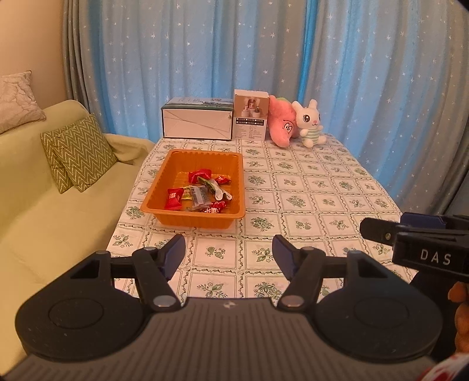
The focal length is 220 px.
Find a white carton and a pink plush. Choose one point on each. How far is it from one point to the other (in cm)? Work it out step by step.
White carton: at (198, 123), depth ≈ 81.6 cm
Pink plush: at (281, 126), depth ≈ 83.4 cm
Gap across the image ≈ 32.9 cm
Depth gap = 83.4 − 81.6 = 1.8 cm
Distance = √(gap across the image² + depth gap²) = √(32.9² + 1.8²) = 32.9 cm
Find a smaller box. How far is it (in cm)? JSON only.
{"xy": [251, 117], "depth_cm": 82.1}
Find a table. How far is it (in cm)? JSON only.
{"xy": [308, 190], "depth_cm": 61.6}
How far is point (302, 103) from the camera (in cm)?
97.9
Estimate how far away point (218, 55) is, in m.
1.014
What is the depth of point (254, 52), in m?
0.929
